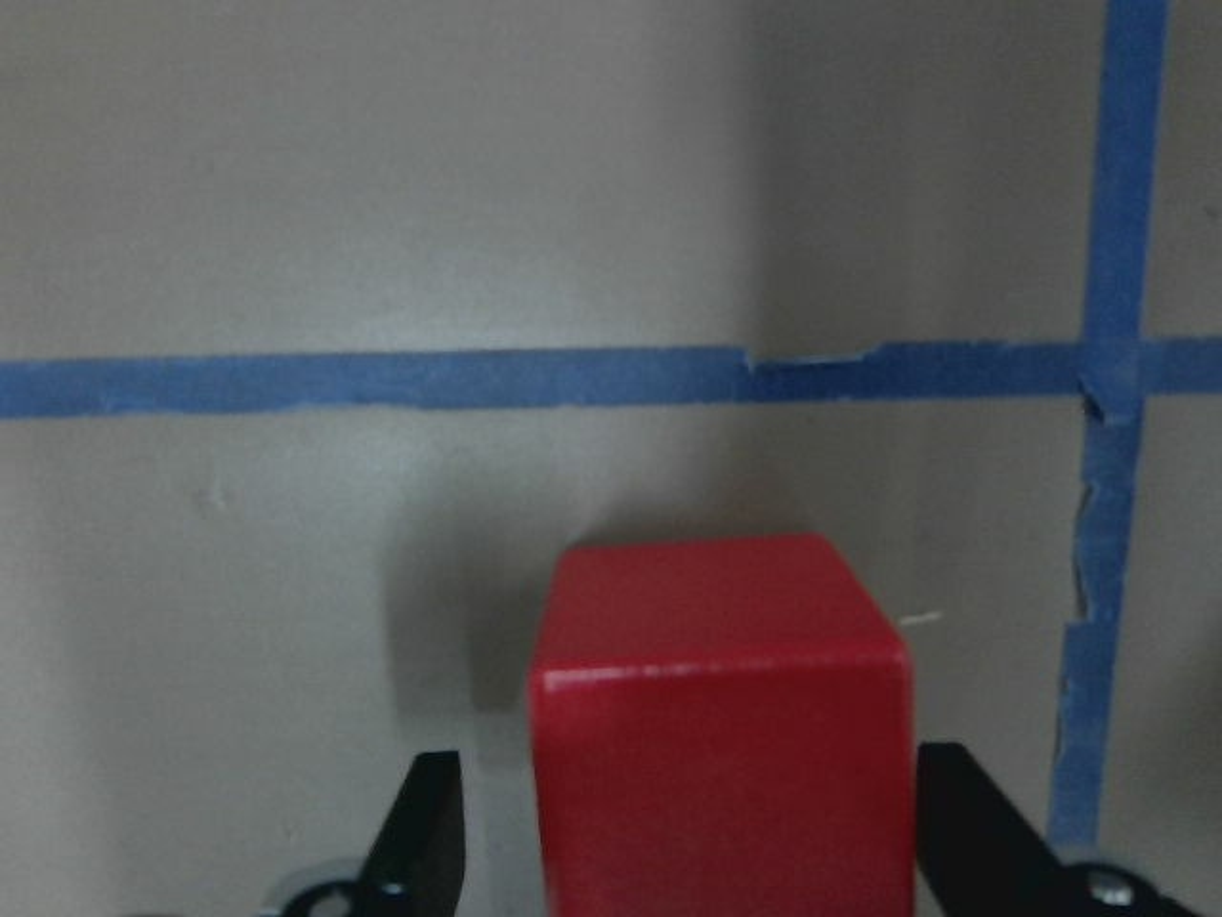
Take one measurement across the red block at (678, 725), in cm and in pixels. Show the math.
Real size ≈ 4.8 cm
Edge pixels: (533, 725), (909, 725)
Size in the image = 909 - 533 = 376 px
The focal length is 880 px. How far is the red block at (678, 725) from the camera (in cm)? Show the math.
Depth = focal length * real size / size in the image = 880 * 4.8 / 376 = 11.2 cm
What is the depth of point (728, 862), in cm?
11.6
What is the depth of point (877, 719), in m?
0.112
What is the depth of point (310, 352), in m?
0.152
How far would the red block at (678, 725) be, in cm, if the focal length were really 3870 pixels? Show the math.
Depth = focal length * real size / size in the image = 3870 * 4.8 / 376 = 49.4 cm
